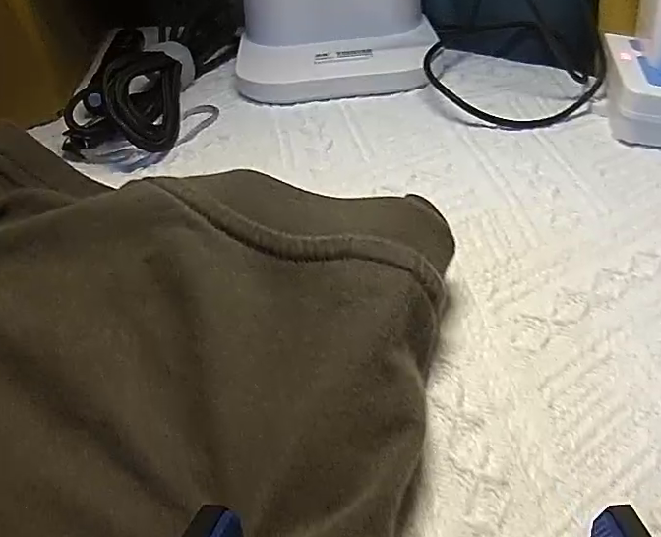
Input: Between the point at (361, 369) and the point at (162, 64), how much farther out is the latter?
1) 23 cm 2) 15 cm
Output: 2
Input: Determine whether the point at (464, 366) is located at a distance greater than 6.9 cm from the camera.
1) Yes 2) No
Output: 1
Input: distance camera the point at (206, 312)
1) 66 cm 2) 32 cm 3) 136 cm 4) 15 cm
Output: 4
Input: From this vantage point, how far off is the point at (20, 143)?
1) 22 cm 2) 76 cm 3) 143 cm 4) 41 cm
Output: 1
